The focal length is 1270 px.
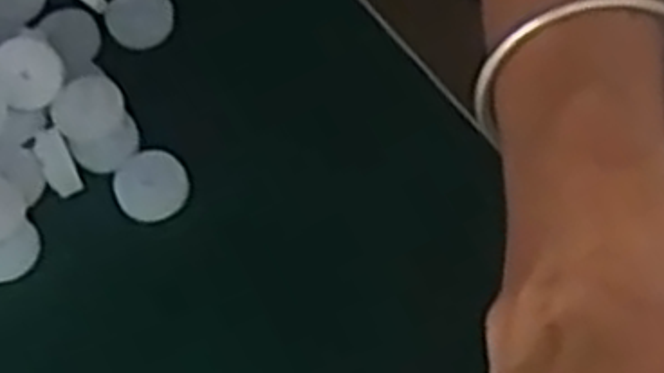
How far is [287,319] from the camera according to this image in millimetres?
479

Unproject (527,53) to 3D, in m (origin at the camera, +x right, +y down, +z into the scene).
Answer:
(0.049, -0.034, 0.317)

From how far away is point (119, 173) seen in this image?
379mm

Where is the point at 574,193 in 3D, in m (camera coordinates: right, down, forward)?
(0.050, 0.001, 0.260)

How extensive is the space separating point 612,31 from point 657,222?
0.248 ft

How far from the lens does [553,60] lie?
0.31 m

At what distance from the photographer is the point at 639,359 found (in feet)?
0.71

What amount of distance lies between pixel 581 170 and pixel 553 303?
33 mm

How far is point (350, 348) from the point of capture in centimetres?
48.8

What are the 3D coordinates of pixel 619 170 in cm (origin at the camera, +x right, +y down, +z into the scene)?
(5.9, -0.3, 25.8)

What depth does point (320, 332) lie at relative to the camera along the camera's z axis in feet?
1.58

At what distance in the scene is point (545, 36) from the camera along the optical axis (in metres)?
0.31

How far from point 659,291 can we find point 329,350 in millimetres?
264

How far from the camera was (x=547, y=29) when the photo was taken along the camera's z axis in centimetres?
31.5

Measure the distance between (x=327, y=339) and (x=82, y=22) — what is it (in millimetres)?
152

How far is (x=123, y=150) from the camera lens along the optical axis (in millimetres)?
391
